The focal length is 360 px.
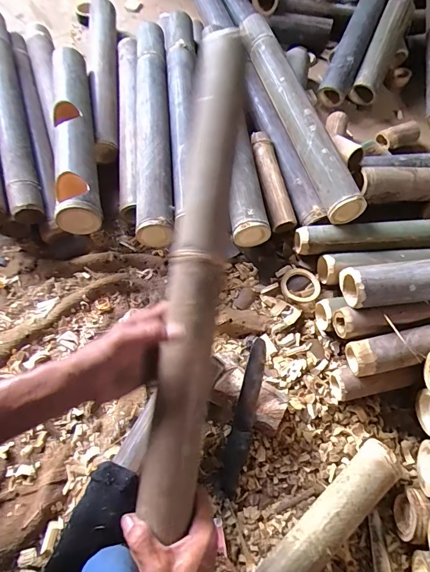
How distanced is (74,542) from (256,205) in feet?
1.98

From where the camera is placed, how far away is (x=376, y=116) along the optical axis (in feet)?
3.33

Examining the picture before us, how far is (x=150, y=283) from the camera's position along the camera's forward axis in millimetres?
753

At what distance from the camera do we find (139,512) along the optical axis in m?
0.40

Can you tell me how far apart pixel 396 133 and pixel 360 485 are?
807 millimetres

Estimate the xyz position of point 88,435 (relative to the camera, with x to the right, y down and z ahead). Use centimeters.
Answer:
(-22.0, 26.0, 63.2)

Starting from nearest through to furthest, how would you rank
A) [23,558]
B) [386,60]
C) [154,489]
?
[154,489] → [23,558] → [386,60]

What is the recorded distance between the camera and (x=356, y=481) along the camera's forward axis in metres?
0.57

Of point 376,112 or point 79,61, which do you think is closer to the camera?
point 79,61

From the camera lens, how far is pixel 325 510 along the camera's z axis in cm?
55.8

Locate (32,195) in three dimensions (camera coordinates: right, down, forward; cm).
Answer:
(-35.2, -17.6, 70.3)

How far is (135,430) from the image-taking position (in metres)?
0.55

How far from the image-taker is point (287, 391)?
679mm

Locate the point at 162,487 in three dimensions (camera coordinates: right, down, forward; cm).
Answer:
(-5.7, 22.0, 39.6)

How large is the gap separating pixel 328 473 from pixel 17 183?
0.78 metres

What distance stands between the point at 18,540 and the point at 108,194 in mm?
676

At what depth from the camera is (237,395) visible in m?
0.61

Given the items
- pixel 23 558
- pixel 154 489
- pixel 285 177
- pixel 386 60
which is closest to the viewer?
pixel 154 489

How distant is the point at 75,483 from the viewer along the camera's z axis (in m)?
0.60

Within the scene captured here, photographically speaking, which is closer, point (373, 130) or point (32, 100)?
point (32, 100)

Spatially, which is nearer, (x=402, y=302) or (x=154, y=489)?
(x=154, y=489)

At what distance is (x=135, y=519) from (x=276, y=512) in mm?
309

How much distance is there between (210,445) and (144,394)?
146mm
